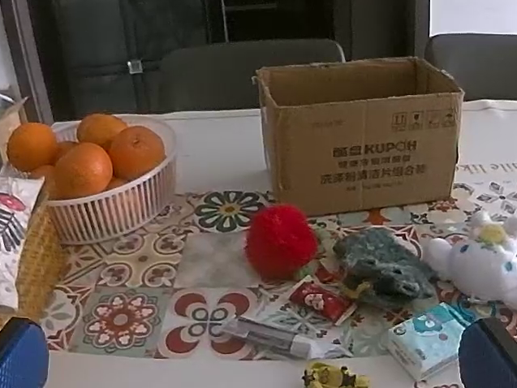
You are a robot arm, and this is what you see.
If air were blown at the cardboard box at <355, 135> from the outside inward toward the photo's middle, which way would the cardboard box at <355, 135> be pushed, right or left? left
False or true: the cardboard box at <355, 135> is not larger than the red plush in real life? false
